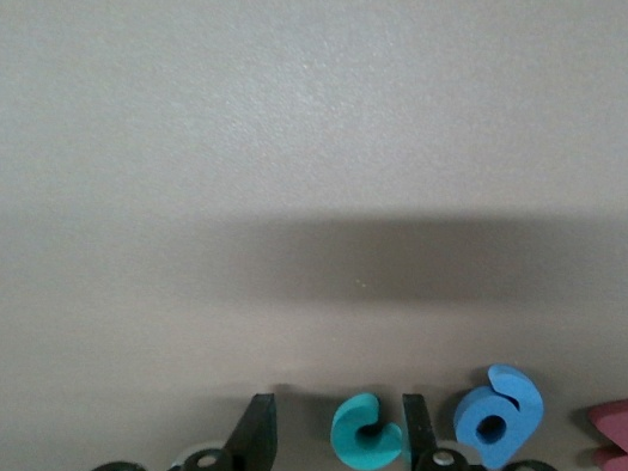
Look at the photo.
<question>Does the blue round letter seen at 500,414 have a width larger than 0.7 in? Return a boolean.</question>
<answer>True</answer>
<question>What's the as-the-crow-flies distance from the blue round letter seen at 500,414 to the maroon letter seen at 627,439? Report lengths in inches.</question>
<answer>1.8</answer>
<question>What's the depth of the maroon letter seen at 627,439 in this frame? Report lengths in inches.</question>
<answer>6.3</answer>
